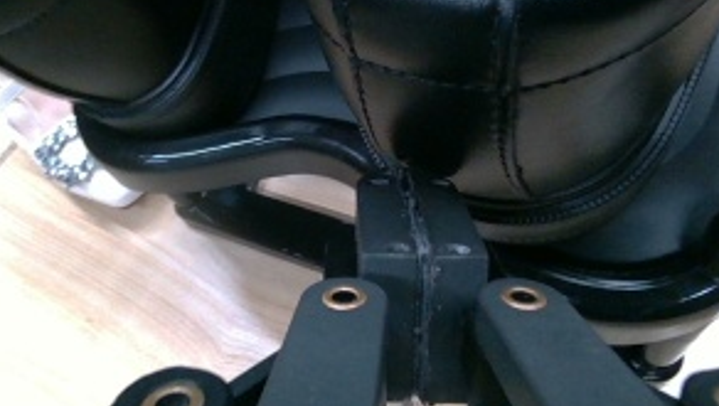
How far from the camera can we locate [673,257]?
138mm

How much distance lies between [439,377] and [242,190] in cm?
24.1

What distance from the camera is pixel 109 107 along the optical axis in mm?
183

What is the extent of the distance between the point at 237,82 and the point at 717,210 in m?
0.153

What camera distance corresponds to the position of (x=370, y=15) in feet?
0.244

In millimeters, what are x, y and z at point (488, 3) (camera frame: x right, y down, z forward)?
(16, -25, 67)

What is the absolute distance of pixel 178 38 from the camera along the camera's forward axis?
0.171 m

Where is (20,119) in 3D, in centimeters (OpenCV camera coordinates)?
(-22.1, -5.5, 34.5)

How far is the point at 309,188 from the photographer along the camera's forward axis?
1.029 ft

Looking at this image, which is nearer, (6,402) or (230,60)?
(230,60)

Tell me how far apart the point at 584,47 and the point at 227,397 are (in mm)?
62

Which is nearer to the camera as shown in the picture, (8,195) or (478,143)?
(478,143)

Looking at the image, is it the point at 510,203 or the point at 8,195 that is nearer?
the point at 510,203

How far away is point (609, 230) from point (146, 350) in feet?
0.803

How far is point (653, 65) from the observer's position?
78 mm

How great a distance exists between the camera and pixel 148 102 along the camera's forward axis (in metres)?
0.182

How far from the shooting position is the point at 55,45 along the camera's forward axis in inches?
5.77
